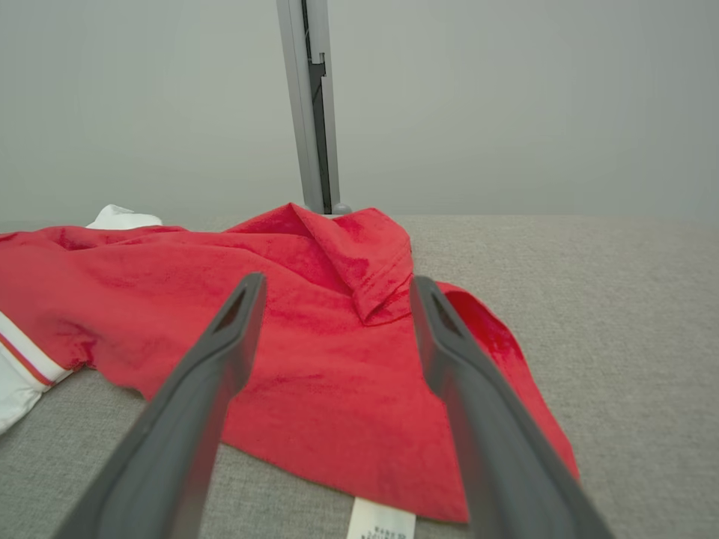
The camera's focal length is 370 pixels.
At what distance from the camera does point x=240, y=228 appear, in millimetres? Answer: 300 mm.
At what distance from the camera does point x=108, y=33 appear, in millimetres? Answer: 571 mm.
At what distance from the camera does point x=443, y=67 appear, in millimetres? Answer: 575 mm.
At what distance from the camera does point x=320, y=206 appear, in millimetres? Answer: 720 mm.
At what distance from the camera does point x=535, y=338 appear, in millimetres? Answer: 230 mm.
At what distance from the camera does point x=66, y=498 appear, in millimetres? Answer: 155 mm.
